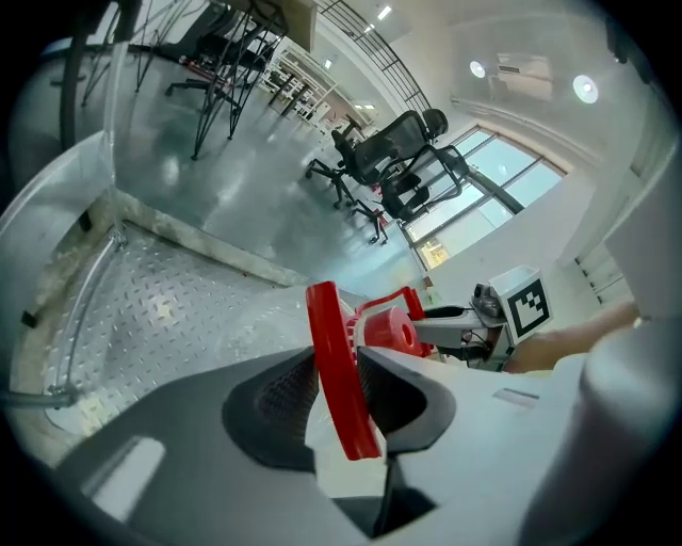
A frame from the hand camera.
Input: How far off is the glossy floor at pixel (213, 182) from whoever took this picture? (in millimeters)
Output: Roughly 535 mm.
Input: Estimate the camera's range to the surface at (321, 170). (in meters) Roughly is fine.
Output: Roughly 1.33 m.
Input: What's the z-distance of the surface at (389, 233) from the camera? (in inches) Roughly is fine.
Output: Roughly 110 in.
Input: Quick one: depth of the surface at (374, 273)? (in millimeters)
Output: Roughly 1286 mm.
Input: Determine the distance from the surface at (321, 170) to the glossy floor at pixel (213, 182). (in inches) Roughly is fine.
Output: Roughly 41 in.
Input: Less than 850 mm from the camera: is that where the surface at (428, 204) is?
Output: No.
